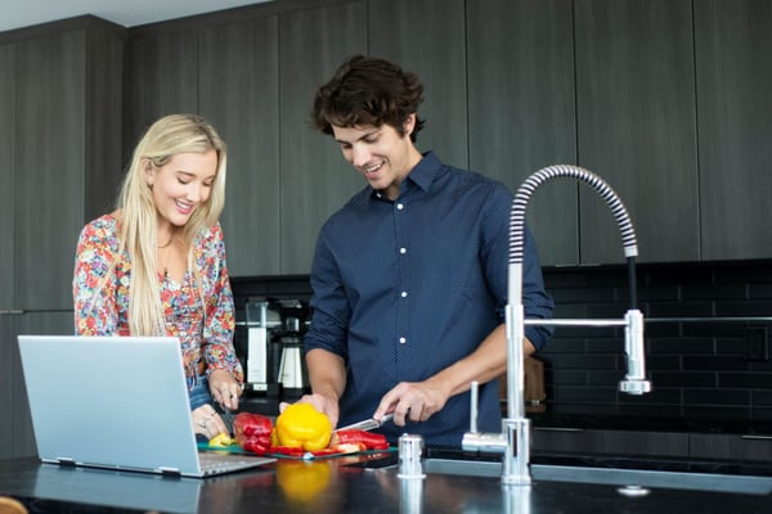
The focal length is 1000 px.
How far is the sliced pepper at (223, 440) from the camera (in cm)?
203.7
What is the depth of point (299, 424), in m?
1.94
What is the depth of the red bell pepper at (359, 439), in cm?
198.8
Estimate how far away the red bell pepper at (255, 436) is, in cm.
197.1
